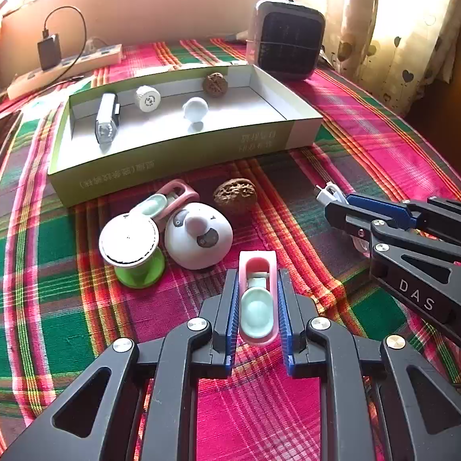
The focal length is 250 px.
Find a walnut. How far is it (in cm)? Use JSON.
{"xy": [234, 195], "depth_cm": 15.8}
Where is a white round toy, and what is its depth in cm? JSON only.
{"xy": [198, 235], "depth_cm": 13.8}
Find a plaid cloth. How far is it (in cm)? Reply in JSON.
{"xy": [68, 308], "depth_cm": 11.0}
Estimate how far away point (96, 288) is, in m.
0.123
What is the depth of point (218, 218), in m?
0.145
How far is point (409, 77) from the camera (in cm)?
68.0
